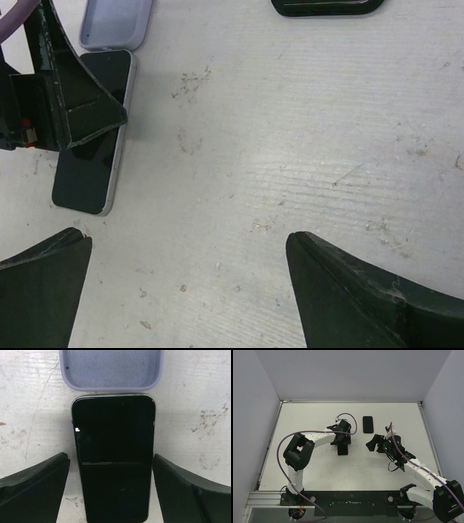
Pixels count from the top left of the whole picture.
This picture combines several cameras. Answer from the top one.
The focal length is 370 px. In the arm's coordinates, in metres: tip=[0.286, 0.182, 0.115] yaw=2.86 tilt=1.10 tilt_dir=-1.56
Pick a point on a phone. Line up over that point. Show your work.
Phone: at (90, 170)
Where the gripper would land: (272, 240)
Error right in the picture ≈ -0.160 m
Error up in the picture ≈ 0.063 m
Picture right, in the arm's axes = (cos(yaw), sin(yaw)) = (cos(2.86), sin(2.86)) = (-0.961, 0.278)
Picture up, in the arm's axes = (-sin(yaw), cos(yaw)) = (-0.278, -0.961)
Move = error right · picture right + error up · picture up = -0.160 · (-0.961, 0.278) + 0.063 · (-0.278, -0.961) = (0.136, -0.105) m
Target = tip + move = (0.286, 0.182) + (0.136, -0.105) = (0.422, 0.077) m
Distance to move = √(0.136² + (-0.105)²) = 0.172 m
Lined up before the move (within 0.02 m)? 0.172 ≥ 0.02, so no
